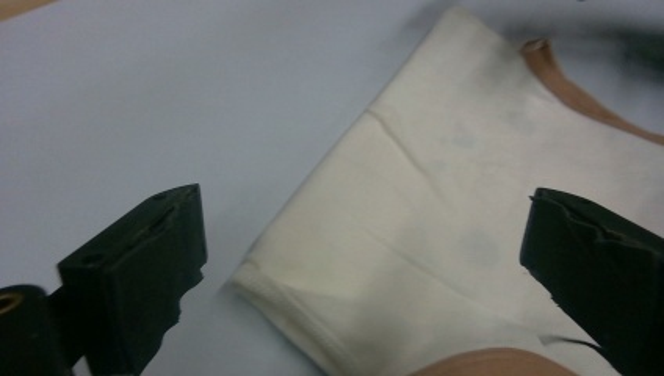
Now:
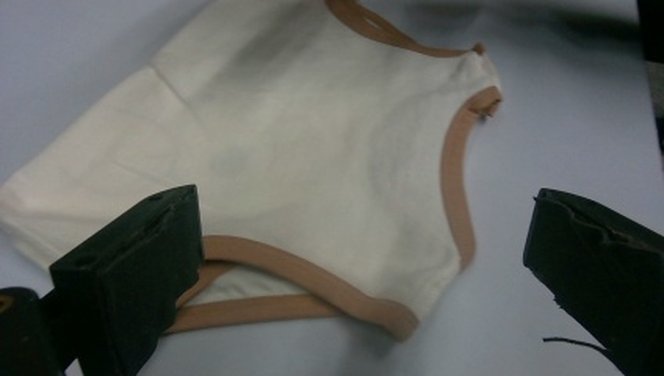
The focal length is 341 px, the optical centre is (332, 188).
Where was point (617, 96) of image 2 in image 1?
out of view
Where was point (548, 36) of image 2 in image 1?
[638, 78]
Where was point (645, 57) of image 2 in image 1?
out of view
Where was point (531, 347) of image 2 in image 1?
out of view
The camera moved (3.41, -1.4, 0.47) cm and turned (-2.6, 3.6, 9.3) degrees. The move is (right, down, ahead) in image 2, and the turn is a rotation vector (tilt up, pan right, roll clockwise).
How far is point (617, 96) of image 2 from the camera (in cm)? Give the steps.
In image 1: out of view, so can't triangulate
Depth ≈ 24.9 cm
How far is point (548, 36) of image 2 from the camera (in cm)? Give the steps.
In image 1: (638, 78)
Lens distortion: small
Without the rotation = (638, 78) rotated by (2.6, -3.6, -9.3) degrees = (585, 22)
Shift in x = 585 − 548 = 37 px
Pixels from centre = 585 − 332 = 253 px
Depth = (focal length × move right − pixels from centre × move ahead) ÷ shift = (341 × 3.41 − 253 × 0.47) ÷ 37 = (1162.81 − 118.91) ÷ 37 = 1043.9 ÷ 37 = 28.2 cm
